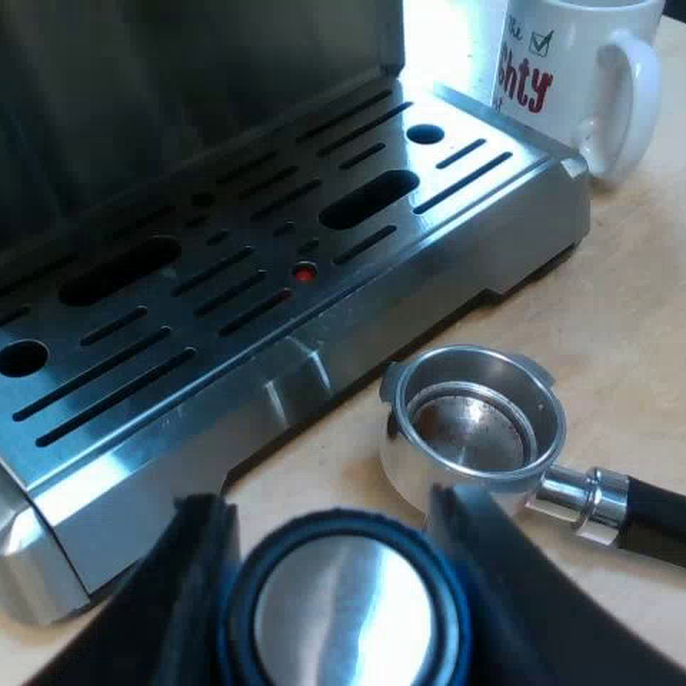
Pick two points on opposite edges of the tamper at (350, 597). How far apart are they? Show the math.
Physical size ≈ 2.5 cm
Edge pixels: (227, 597), (465, 597)
Size in pixels = 465 - 227 = 238 px
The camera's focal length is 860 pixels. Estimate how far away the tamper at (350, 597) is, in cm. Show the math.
Distance from the camera = focal length * physical size / size in pixels = 860 * 2.5 / 238 = 9.0 cm
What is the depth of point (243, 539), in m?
0.34
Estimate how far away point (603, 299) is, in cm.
42.8
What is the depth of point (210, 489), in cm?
32.2
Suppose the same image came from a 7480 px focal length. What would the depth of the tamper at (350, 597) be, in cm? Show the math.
Distance from the camera = focal length * physical size / size in pixels = 7480 * 2.5 / 238 = 78.6 cm
